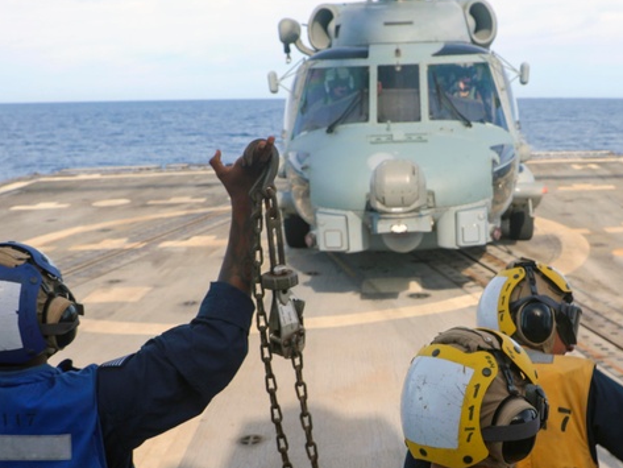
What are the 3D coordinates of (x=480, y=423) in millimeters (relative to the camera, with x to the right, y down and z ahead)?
(416, 468, 2047)

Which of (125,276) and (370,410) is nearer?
(370,410)

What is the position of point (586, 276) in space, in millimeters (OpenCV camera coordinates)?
(3792, 568, 11431)

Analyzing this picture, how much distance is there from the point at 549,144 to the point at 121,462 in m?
77.2

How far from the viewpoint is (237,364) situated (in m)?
2.78

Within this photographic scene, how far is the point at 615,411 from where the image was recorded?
2.94 metres

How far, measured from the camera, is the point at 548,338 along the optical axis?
315cm

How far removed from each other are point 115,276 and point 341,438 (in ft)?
22.9

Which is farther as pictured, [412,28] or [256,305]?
[412,28]

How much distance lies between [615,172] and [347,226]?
14777mm

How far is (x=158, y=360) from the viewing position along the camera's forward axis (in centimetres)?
273

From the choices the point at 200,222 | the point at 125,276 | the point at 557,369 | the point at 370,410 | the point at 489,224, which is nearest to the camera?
the point at 557,369

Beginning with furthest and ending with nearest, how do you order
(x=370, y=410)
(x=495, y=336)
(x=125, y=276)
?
(x=125, y=276) → (x=370, y=410) → (x=495, y=336)

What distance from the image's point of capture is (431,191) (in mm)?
10275

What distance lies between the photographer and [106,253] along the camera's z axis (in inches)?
582

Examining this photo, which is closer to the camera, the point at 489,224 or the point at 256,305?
the point at 256,305

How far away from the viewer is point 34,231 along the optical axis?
691 inches

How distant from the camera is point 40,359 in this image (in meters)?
2.82

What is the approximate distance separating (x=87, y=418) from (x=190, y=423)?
488cm

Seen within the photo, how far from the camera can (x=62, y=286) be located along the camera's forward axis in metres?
2.90

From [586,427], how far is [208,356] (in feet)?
4.50

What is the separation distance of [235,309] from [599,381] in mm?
1348

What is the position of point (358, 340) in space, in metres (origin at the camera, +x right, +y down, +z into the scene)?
(0.52, 1.16, 9.22)
